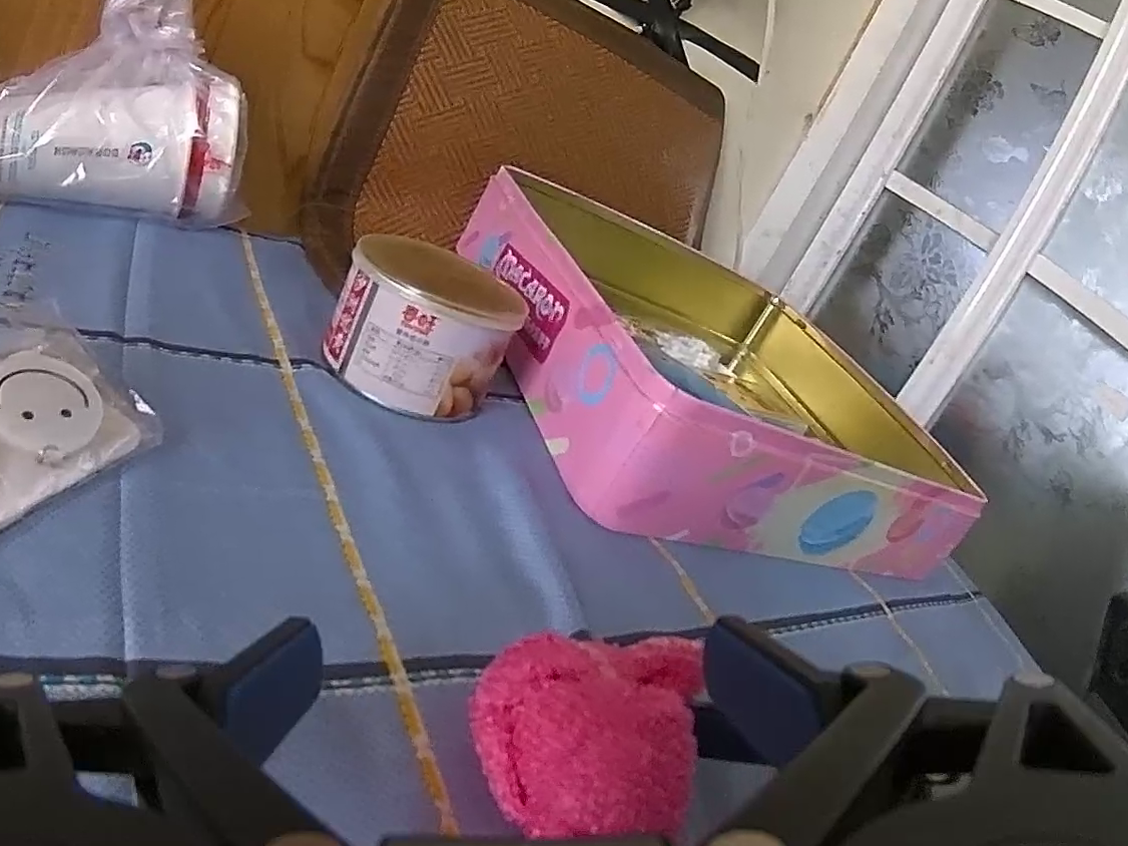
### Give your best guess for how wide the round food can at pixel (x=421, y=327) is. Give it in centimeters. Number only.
7.5

